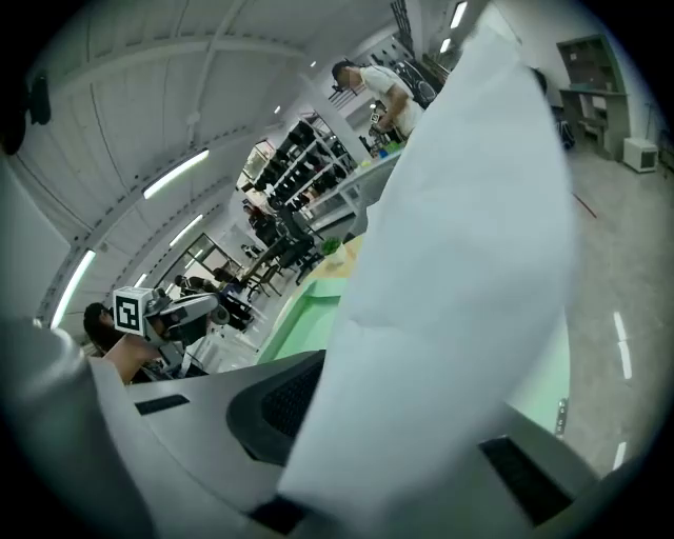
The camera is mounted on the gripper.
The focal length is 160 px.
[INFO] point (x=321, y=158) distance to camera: 2.20 meters
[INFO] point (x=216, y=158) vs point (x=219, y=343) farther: Point (x=216, y=158)
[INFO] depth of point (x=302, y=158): 2.24 meters
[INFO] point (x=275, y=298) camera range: 2.68 meters
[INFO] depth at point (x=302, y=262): 2.37 meters
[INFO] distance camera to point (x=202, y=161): 2.20 meters
